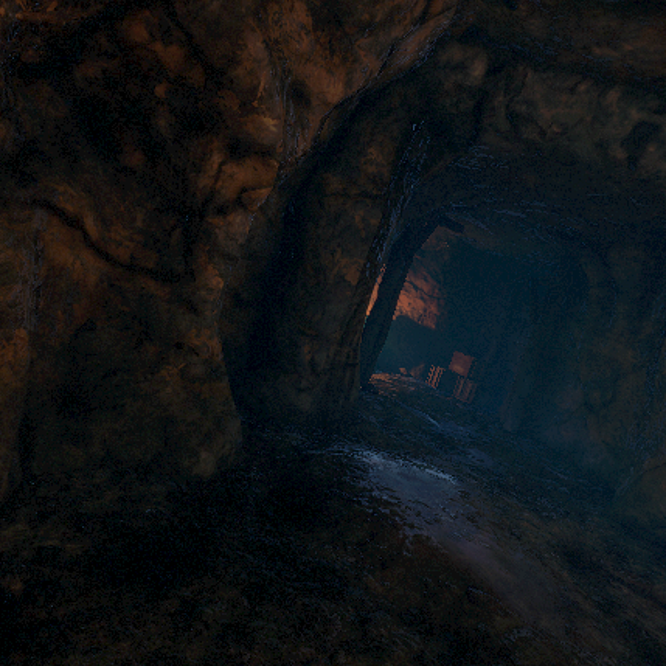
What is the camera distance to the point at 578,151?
6.25 metres

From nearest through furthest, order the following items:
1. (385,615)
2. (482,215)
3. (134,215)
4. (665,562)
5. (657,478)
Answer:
1. (385,615)
2. (134,215)
3. (665,562)
4. (657,478)
5. (482,215)

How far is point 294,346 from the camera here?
626cm

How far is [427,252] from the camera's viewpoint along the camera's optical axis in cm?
1550

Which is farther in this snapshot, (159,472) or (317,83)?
(317,83)

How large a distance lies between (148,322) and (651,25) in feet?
17.9

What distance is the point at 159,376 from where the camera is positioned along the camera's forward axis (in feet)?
12.6

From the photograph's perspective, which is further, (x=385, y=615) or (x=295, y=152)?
(x=295, y=152)

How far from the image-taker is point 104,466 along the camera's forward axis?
3509mm

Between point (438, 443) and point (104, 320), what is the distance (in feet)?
19.8

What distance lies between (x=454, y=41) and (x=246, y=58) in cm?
347

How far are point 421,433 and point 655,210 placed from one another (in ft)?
16.6

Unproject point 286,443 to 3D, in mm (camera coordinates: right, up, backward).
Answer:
(-488, -1162, -5493)

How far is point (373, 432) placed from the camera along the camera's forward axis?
6.89m

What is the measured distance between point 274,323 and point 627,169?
5.09 metres

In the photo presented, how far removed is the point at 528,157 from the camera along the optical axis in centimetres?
689

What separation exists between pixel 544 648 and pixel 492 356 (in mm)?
12856

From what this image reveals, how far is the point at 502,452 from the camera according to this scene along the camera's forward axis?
8.88 m

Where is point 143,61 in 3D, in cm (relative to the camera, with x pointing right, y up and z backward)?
(-139, 200, -353)

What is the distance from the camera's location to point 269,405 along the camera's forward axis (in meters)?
6.30

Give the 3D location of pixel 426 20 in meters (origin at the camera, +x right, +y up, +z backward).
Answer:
(0.93, 3.09, -4.62)

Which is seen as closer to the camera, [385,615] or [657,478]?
[385,615]

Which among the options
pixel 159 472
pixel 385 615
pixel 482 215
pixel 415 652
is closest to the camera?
pixel 415 652
